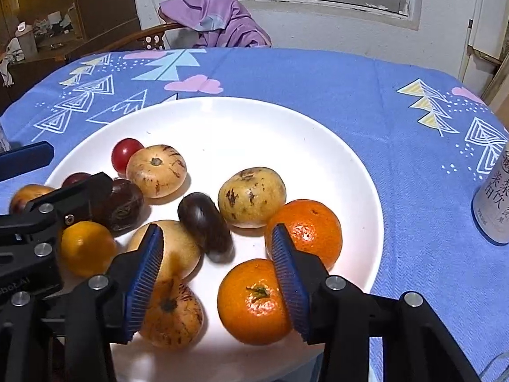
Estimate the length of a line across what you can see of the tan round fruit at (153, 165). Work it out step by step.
Physical span ~ 4.4 cm
Opposite edges: (137, 150), (177, 189)
Span in the image = sqrt((177 - 137)**2 + (189 - 150)**2) = 56 px
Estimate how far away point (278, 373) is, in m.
0.092
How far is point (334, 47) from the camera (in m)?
1.093
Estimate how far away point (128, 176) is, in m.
0.203
